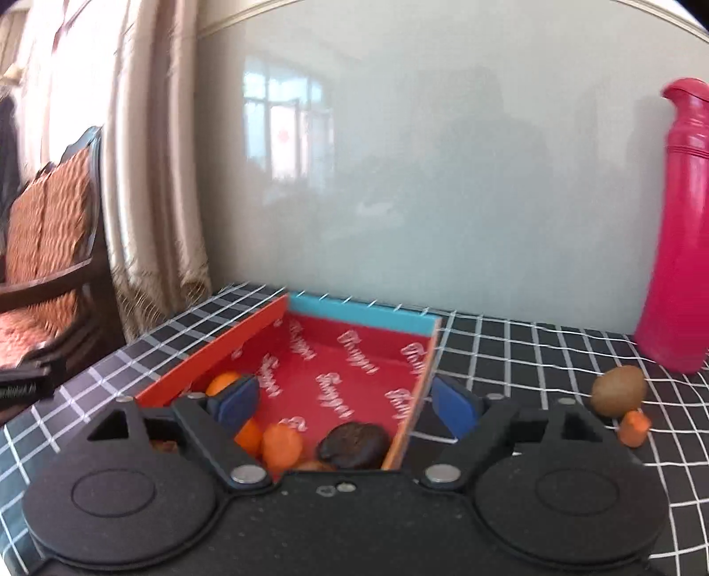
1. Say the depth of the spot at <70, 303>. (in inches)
About 23.6 inches.
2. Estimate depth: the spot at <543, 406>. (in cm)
About 25.8 centimetres.
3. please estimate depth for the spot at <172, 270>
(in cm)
About 59.3 centimetres.
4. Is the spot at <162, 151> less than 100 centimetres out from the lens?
Yep.
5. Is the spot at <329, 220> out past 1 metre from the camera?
Nope.
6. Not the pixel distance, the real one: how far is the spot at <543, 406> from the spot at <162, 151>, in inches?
About 27.8 inches.
